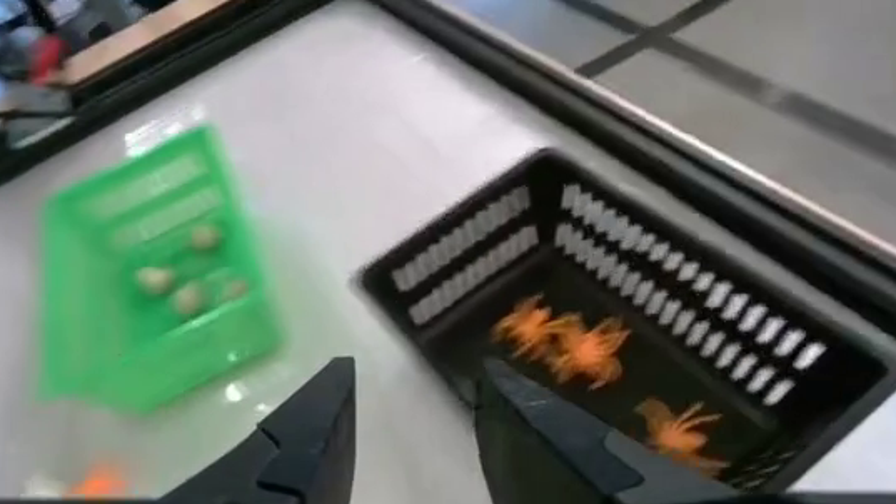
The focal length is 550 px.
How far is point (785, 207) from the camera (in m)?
0.245
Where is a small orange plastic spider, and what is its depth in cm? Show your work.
Location: (524, 327)
Edges: (512, 311), (548, 351)
Size in the image = √((548 − 512)² + (351 − 311)²) = 54 px
Real size ≈ 2.5 cm
Distance from the camera = focal length × real size / size in the image = 550 × 2.5 / 54 = 25.5 cm
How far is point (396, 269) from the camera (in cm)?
23.9
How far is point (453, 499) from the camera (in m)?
0.224
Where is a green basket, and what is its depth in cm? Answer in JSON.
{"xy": [147, 351], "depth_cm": 24.3}
